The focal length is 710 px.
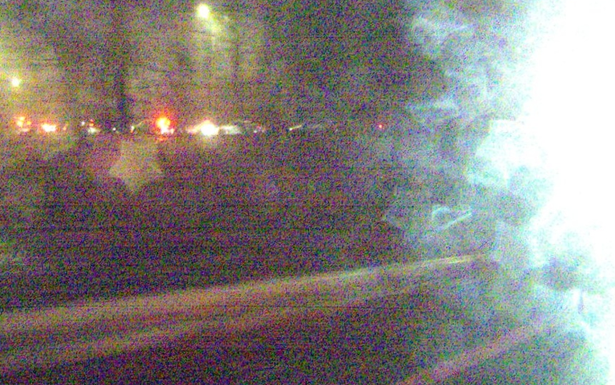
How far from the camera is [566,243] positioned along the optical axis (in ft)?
28.0

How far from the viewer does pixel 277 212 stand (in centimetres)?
922

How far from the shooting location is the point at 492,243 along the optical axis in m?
9.42

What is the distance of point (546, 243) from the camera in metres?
8.49

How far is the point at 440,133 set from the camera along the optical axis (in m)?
14.6

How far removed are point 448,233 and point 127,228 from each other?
4.21 metres

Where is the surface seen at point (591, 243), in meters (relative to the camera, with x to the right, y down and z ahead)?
(3.26, 0.54, 9.20)

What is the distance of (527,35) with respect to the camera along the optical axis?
17497 mm

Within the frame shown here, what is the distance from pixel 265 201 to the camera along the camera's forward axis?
34.2ft

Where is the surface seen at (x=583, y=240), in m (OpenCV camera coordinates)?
(3.12, 0.50, 9.08)

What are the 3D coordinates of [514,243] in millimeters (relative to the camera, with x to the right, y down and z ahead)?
(2355, 537, 9005)

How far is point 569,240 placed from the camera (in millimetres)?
9208

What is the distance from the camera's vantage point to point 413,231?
9658mm
